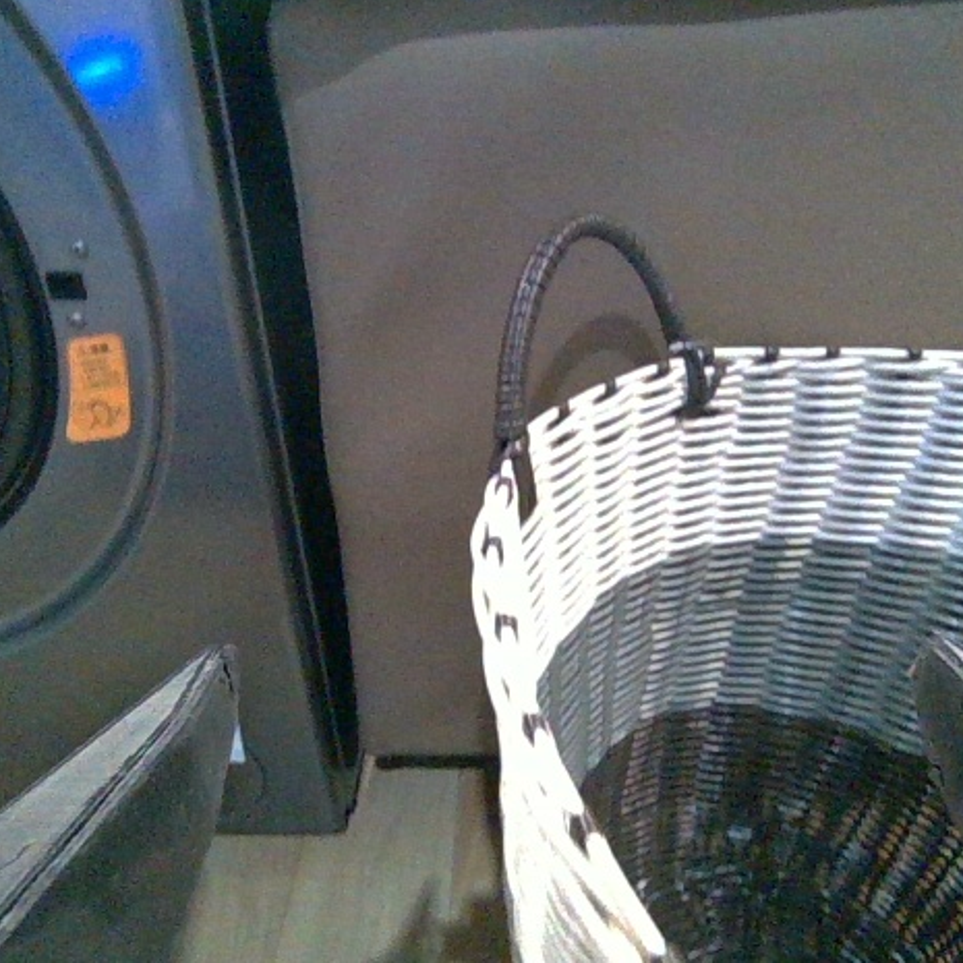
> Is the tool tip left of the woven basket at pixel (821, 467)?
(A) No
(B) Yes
(B) Yes
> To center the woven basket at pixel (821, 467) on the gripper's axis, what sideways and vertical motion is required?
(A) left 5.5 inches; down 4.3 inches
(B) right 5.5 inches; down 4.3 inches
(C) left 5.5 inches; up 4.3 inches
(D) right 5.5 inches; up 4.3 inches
(B) right 5.5 inches; down 4.3 inches
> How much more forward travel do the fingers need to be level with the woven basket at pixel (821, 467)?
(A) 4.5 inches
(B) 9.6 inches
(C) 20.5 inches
(B) 9.6 inches
